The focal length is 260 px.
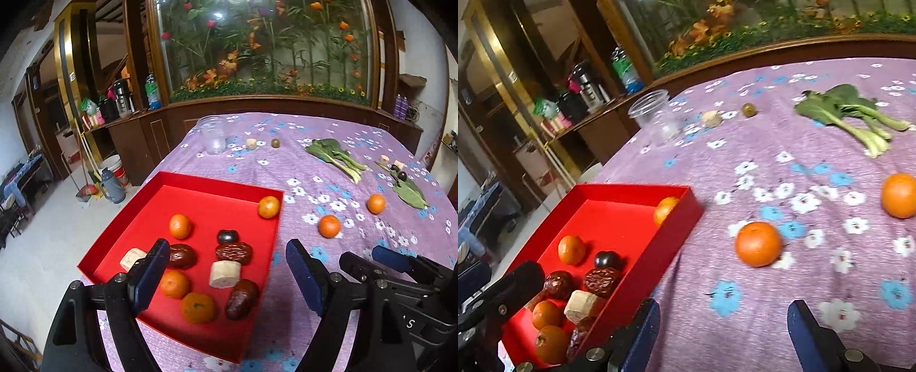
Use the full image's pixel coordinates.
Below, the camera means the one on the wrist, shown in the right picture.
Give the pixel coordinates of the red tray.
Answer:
(680, 215)

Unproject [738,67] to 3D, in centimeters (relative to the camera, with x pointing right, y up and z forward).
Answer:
(24.2, 62.1, 121.2)

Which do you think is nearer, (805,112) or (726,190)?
(726,190)

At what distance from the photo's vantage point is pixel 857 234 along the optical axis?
0.516 ft

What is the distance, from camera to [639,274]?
0.192 metres

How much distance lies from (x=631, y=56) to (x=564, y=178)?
4.136ft

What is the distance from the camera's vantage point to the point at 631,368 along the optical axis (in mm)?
67

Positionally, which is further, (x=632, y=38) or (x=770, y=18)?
(x=632, y=38)

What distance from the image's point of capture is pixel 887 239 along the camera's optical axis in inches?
5.54

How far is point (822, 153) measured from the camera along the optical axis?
0.250m

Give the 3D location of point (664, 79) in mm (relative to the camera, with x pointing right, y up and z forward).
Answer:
(-147, 619, 1410)

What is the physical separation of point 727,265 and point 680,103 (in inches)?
20.79

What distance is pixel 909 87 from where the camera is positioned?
303 millimetres

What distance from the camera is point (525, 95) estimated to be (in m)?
1.736

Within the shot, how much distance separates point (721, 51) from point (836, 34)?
590 millimetres

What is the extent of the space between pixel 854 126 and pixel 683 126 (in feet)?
1.005

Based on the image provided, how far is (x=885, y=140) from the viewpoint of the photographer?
221 mm
